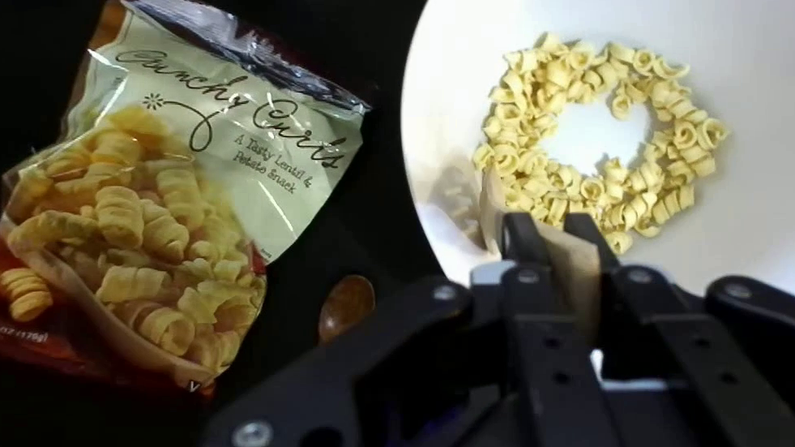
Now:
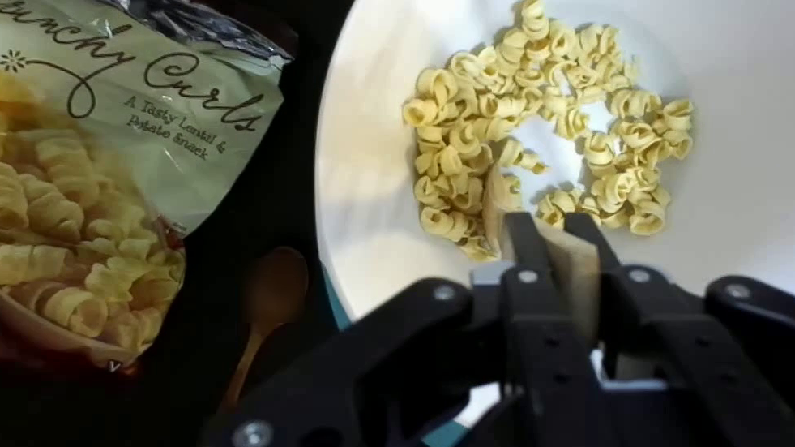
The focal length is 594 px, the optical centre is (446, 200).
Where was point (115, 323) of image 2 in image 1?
[200, 342]
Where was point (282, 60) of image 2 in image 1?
[363, 108]
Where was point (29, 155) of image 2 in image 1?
[151, 183]
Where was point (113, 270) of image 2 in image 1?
[202, 294]
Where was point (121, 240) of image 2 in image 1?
[217, 261]
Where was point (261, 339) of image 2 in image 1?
hidden
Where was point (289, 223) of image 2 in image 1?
[360, 253]
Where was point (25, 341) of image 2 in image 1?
[118, 359]
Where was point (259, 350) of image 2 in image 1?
hidden
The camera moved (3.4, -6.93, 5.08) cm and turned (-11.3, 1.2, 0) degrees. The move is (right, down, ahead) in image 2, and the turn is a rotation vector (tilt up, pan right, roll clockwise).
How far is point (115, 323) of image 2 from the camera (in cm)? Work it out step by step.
In image 1: (200, 342)
Lens distortion: small
With the camera's turn undone = (200, 342) rotated by (11.3, -1.2, 0) degrees = (192, 223)
Disparity in y = 223 - 323 = -100 px
Pixels from centre = 223 - 200 = 23 px
Depth = (focal length * move down - pixels from centre * move ahead) / disparity = (594 * (-6.93) - 23 * 5.08) / (-100) = (-4116.42 - 116.84) / (-100) = -4233.26 / (-100) = 42.3 cm
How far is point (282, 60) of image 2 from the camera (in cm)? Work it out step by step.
In image 1: (363, 108)
Lens distortion: small
With the camera's turn undone = (363, 108) rotated by (11.3, -1.2, 0) degrees = (346, -18)
Disparity in y = -18 - 60 = -78 px
Pixels from centre = -18 - 200 = -218 px
Depth = (focal length * move down - pixels from centre * move ahead) / disparity = (594 * (-6.93) - (-218) * 5.08) / (-78) = (-4116.42 - (-1107.44)) / (-78) = -3008.98 / (-78) = 38.6 cm
